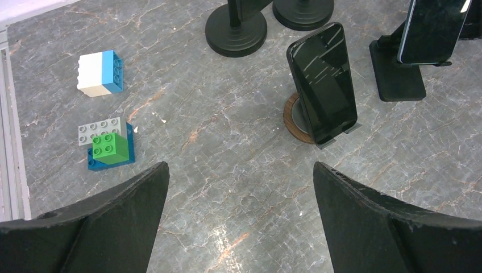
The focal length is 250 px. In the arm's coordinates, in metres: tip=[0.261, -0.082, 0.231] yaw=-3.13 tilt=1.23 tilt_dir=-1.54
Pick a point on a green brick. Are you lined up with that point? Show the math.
Green brick: at (109, 144)
Spot straight below the gripper: (252, 201)
Gap right in the picture ≈ -0.192 m
Gap up in the picture ≈ 0.072 m
Picture right, in the arm's axes = (cos(yaw), sin(yaw)) = (cos(-3.13), sin(-3.13)) = (-1.000, -0.012)
Picture up, in the arm's axes = (-sin(yaw), cos(yaw)) = (0.012, -1.000)
Move = gap right × picture right + gap up × picture up = -0.192 × (-1.000, -0.012) + 0.072 × (0.012, -1.000) = (0.193, -0.070) m
Target = tip + move = (0.261, -0.082) + (0.193, -0.070) = (0.454, -0.152) m
Length of the move = √(0.193² + (-0.070)²) = 0.205 m
Lined up (within 0.02 m)? 0.205 ≥ 0.02, so no
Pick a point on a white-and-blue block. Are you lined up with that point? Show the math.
White-and-blue block: at (99, 78)
Spot straight below the gripper: (252, 201)
Gap right in the picture ≈ -0.244 m
Gap up in the picture ≈ 0.194 m
Picture right, in the arm's axes = (cos(yaw), sin(yaw)) = (cos(-3.13), sin(-3.13)) = (-1.000, -0.012)
Picture up, in the arm's axes = (-sin(yaw), cos(yaw)) = (0.012, -1.000)
Move = gap right × picture right + gap up × picture up = -0.244 × (-1.000, -0.012) + 0.194 × (0.012, -1.000) = (0.246, -0.191) m
Target = tip + move = (0.261, -0.082) + (0.246, -0.191) = (0.507, -0.273) m
Length of the move = √(0.246² + (-0.191)²) = 0.311 m
Lined up (within 0.02 m)? 0.311 ≥ 0.02, so no
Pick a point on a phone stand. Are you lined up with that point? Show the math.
Phone stand: at (303, 15)
Spot straight below the gripper: (252, 201)
Gap right in the picture ≈ 0.098 m
Gap up in the picture ≈ 0.318 m
Picture right, in the arm's axes = (cos(yaw), sin(yaw)) = (cos(-3.13), sin(-3.13)) = (-1.000, -0.012)
Picture up, in the arm's axes = (-sin(yaw), cos(yaw)) = (0.012, -1.000)
Move = gap right × picture right + gap up × picture up = 0.098 × (-1.000, -0.012) + 0.318 × (0.012, -1.000) = (-0.094, -0.319) m
Target = tip + move = (0.261, -0.082) + (-0.094, -0.319) = (0.167, -0.401) m
Length of the move = √((-0.094)² + (-0.319)²) = 0.333 m
Lined up (within 0.02 m)? 0.333 ≥ 0.02, so no
